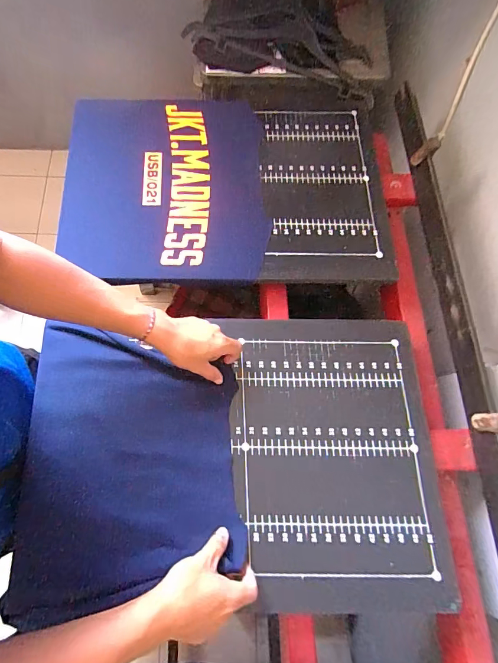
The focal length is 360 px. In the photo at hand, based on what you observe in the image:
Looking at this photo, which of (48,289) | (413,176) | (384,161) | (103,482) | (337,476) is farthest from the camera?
(384,161)

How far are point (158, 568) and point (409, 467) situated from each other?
0.38m

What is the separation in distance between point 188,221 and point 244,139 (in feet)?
0.73

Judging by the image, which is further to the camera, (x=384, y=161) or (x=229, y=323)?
(x=384, y=161)

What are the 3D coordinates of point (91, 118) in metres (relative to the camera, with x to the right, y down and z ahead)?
(-0.331, -0.448, 0.663)

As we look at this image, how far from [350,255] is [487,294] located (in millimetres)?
302

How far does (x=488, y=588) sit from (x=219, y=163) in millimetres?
854

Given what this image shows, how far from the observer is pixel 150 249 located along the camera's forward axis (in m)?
0.61

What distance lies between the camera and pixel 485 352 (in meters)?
0.77

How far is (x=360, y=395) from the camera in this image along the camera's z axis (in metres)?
0.61

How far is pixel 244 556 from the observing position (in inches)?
19.98

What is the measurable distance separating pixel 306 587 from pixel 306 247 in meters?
0.51

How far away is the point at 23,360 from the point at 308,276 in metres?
0.52

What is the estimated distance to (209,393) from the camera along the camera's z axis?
0.57 m

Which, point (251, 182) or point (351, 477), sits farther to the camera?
point (251, 182)

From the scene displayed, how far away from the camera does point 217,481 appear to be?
54.3 centimetres

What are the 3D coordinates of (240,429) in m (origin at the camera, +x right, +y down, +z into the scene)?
(-0.022, 0.142, 0.563)

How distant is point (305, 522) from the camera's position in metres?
0.55

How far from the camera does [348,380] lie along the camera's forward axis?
61.6 centimetres

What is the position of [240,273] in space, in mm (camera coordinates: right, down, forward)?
(-23, -108, 629)

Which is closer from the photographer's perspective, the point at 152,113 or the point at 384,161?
the point at 152,113

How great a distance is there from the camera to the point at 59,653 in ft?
1.12

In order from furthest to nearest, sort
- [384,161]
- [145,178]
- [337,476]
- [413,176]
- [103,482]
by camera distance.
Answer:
1. [384,161]
2. [413,176]
3. [145,178]
4. [337,476]
5. [103,482]
